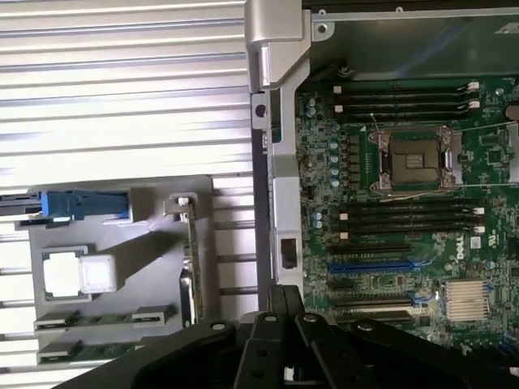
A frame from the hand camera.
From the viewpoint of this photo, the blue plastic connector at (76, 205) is 24 centimeters away.
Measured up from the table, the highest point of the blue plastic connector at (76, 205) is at 17 centimeters.
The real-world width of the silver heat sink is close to 4 centimeters.
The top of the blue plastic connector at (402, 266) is 3 centimeters above the table.
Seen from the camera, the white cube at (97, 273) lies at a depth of 23 centimeters.
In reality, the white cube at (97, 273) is 3 centimeters wide.
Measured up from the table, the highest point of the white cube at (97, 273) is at 15 centimeters.
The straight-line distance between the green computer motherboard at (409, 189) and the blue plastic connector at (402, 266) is 9 centimeters.
